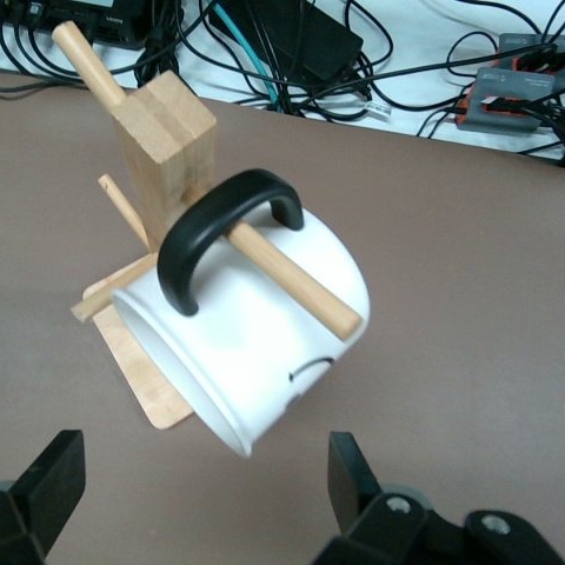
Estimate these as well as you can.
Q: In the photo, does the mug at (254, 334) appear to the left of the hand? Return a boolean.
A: False
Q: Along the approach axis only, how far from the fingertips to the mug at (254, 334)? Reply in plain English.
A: The fingertips would draw even with the mug at (254, 334) after a forward move of 18 millimeters.
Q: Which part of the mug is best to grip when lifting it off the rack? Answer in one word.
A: Handle
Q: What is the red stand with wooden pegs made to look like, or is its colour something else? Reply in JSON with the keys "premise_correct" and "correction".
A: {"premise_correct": false, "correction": "The stand is not red; it is a light, natural wood colour."}
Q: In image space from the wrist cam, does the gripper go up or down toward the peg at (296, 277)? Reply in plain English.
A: To point straight at the peg at (296, 277), the robot's hand shifts in its camera picture up.
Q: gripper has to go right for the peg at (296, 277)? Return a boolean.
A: True
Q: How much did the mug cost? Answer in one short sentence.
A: The photo doesn't show what the mug cost, so I can't tell.
